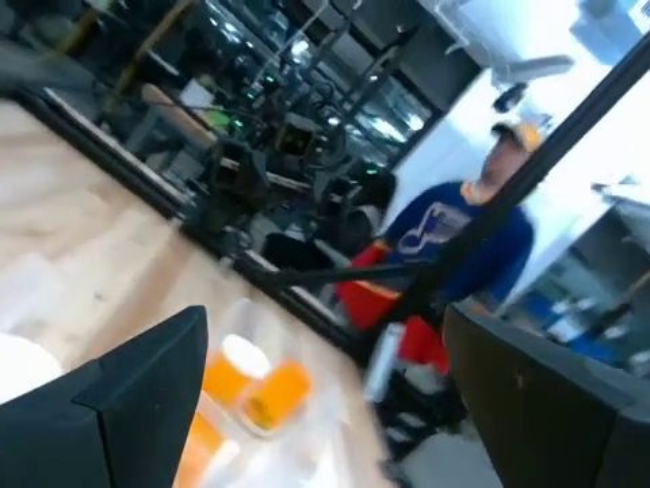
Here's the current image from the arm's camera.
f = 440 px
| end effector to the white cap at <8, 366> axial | 9.2 cm |
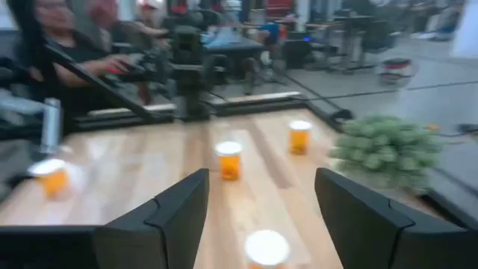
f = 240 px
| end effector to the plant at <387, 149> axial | 21.4 cm |
